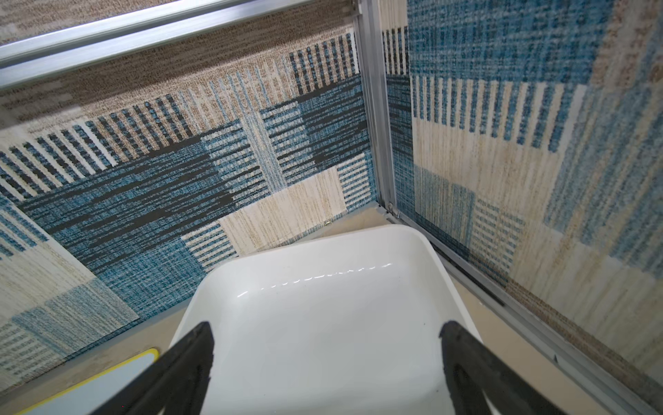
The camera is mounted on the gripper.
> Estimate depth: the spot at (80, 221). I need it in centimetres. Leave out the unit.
36
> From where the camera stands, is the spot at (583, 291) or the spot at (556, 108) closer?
spot at (556, 108)
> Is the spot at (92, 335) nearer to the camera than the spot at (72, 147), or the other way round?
spot at (72, 147)
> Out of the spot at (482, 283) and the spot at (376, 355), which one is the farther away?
spot at (482, 283)
